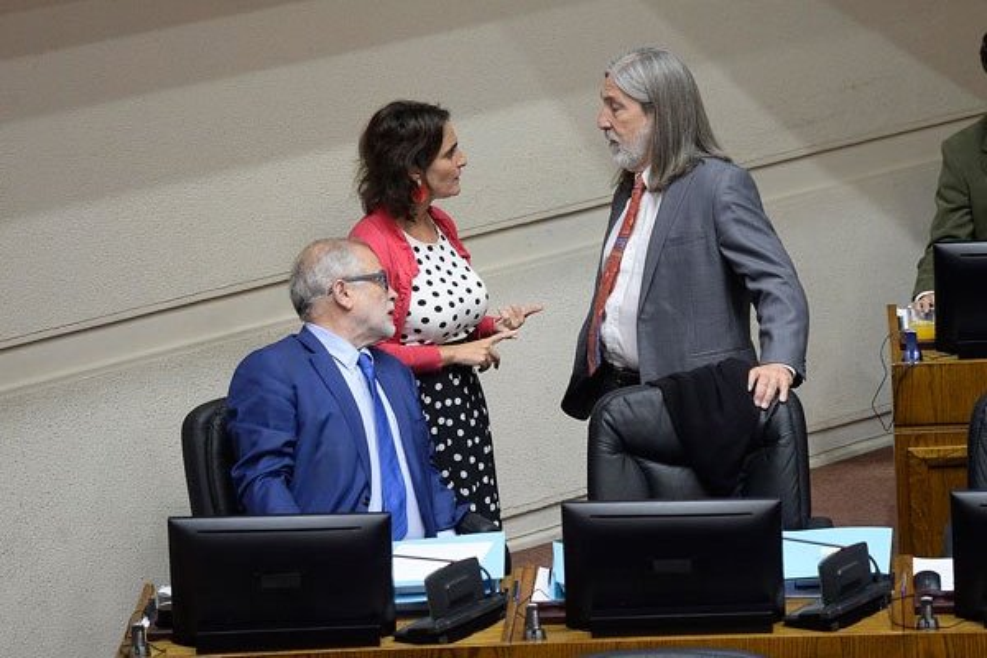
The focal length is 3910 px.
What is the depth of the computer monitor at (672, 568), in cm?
694.9
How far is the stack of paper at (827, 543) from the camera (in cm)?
763.7
